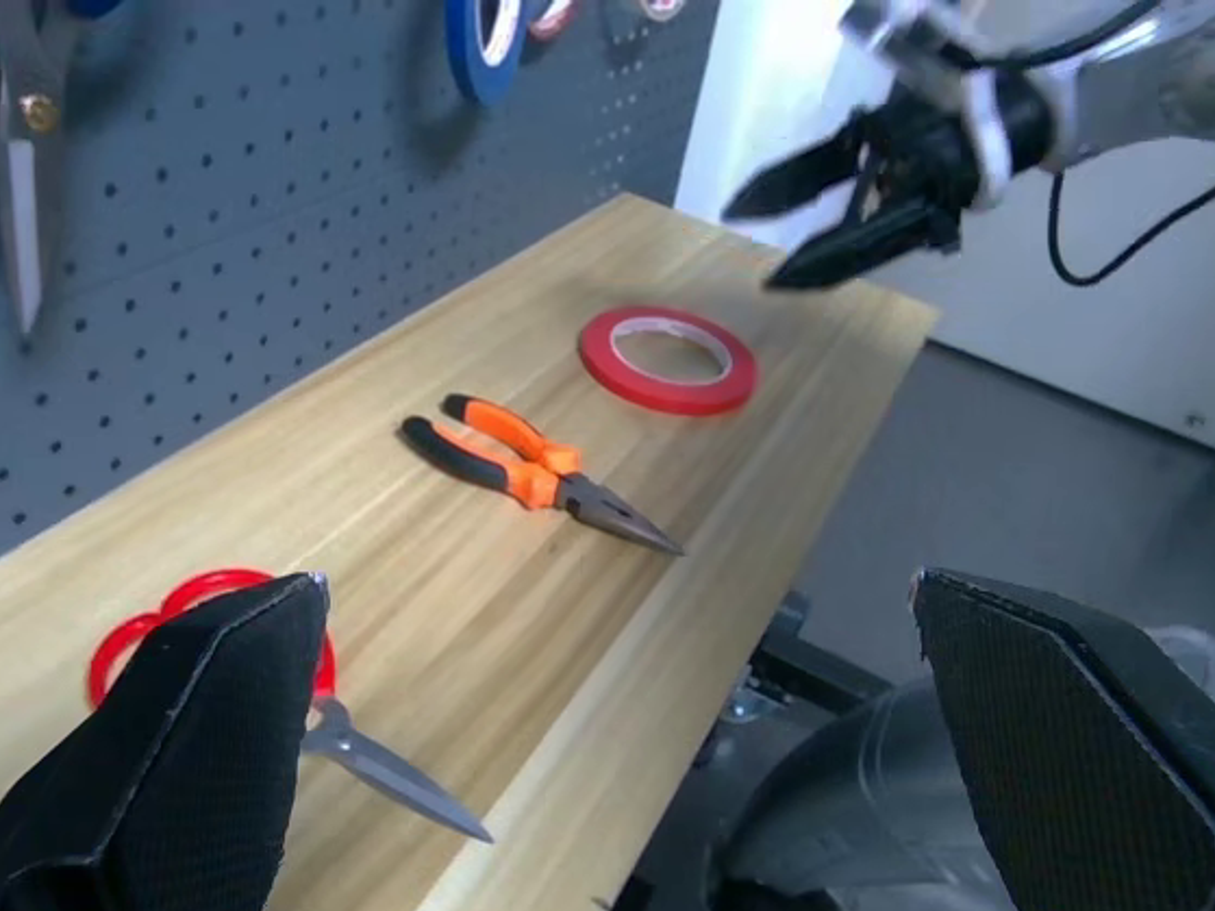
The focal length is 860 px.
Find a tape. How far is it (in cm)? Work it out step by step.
Position in the image: (729, 390)
Endpoints: (581, 343), (754, 378)
Size in pixels = √((754 − 581)² + (378 − 343)²) = 177 px
Physical size ≈ 11.1 cm
Distance = focal length × physical size ÷ size in pixels = 860 × 11.1 ÷ 177 = 53.9 cm
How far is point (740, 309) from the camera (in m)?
0.624
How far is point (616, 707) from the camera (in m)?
0.349
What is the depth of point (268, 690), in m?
0.085
